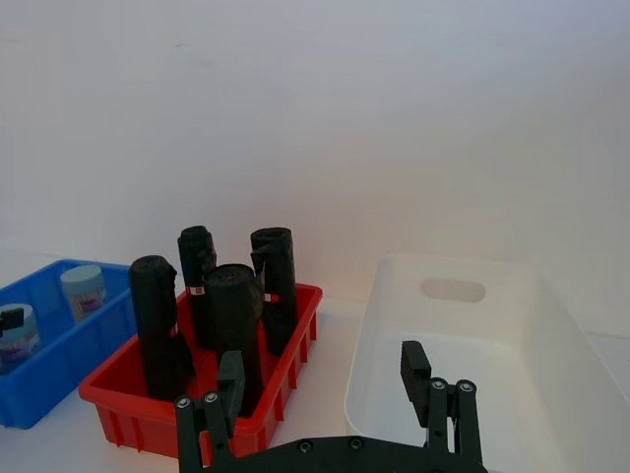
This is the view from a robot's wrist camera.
[request] Between the point at (243, 290) and the white box seen at (551, 325), which is further from where the shot was taken?
[reply] I think the white box seen at (551, 325).
[request] From the camera, how far is the point at (364, 419)?
[reply] It's about 39.4 cm away.
[request] Order the point at (154, 368) and the point at (335, 172) by distance to the camera: which is closest?
[reply] The point at (154, 368) sits closer.
[request] Range to the point at (328, 371)?
[reply] 47.1 cm from the camera.
[request] how far between the white box seen at (551, 325) and the point at (364, 419)
[reply] Just about 21.8 cm.
[request] Need depth of the point at (508, 168) from the camera.
[reply] The depth is 48.0 cm.
